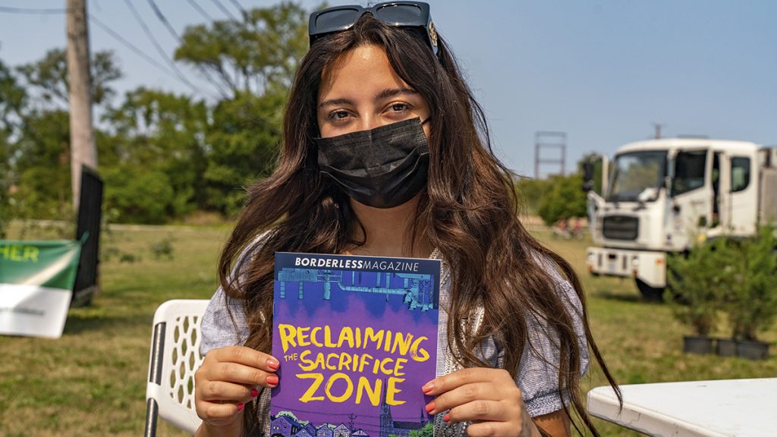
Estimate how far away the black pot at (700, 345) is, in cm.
737.1
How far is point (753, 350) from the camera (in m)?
7.094
